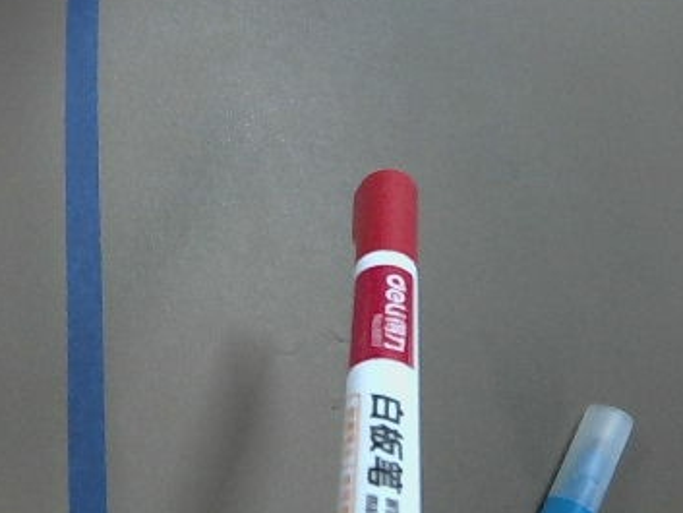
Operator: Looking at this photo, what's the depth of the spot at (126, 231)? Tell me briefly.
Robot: Depth: 27.0cm.
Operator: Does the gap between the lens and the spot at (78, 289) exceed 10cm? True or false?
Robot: true
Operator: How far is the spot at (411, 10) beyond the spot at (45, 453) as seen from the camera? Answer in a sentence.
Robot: I'd say 9.8cm.
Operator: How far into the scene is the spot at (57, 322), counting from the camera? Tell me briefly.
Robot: Roughly 25.3cm.
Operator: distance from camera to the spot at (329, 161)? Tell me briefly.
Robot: Roughly 30.3cm.
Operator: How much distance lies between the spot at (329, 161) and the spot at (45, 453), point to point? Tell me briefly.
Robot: About 13.1cm, straight-line.
